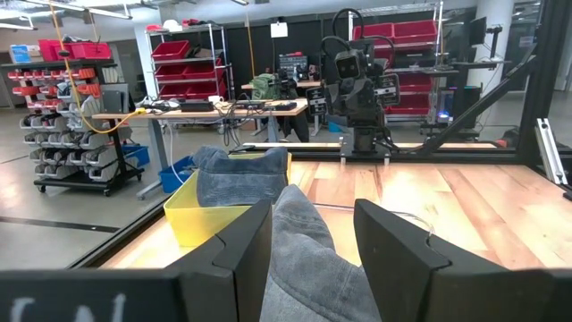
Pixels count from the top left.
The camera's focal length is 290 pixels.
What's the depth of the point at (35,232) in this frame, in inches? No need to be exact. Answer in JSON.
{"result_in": 88}
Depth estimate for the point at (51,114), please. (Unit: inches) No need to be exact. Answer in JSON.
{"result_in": 106}
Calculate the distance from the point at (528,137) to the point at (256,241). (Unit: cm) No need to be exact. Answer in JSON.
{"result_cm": 79}
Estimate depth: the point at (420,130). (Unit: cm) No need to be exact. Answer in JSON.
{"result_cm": 373}
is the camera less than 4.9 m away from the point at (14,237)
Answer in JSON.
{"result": true}
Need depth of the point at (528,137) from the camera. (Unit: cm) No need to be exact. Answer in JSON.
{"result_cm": 64}
